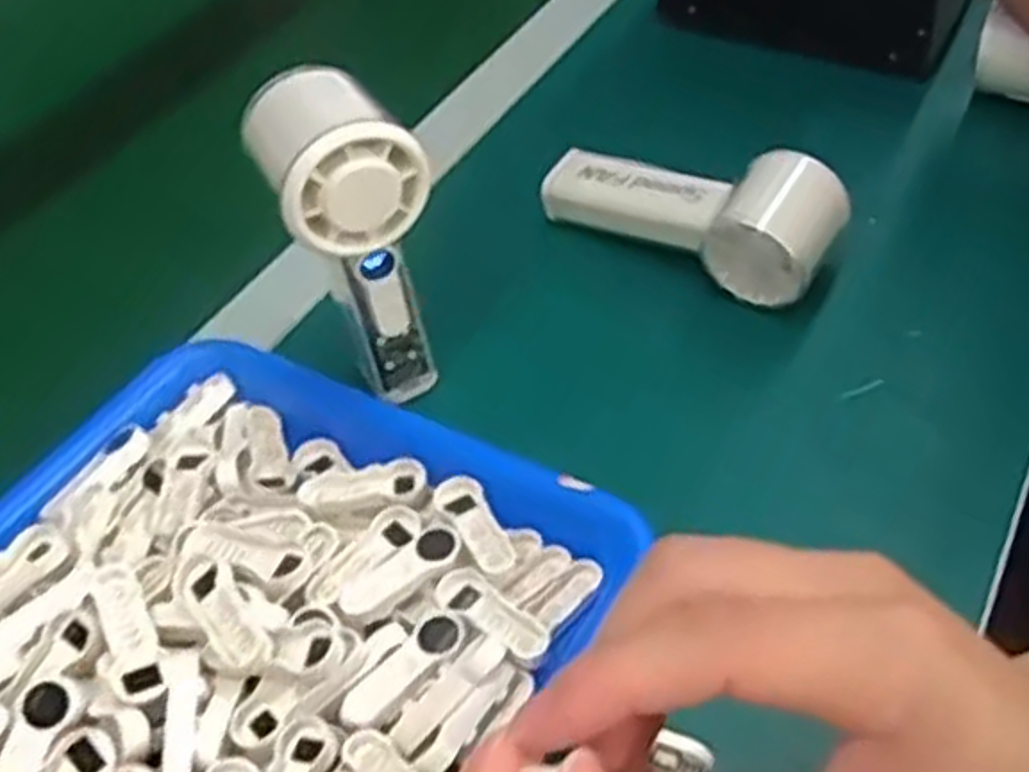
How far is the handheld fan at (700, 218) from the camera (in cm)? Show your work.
Endpoints: (563, 154), (823, 265)
True size ≈ 14.4 cm
Size in pixels = √((823 − 563)² + (265 − 154)²) = 283 px
Focal length ≈ 1110 px
Depth = focal length × true size / size in pixels = 1110 × 14.4 / 283 = 56.5 cm
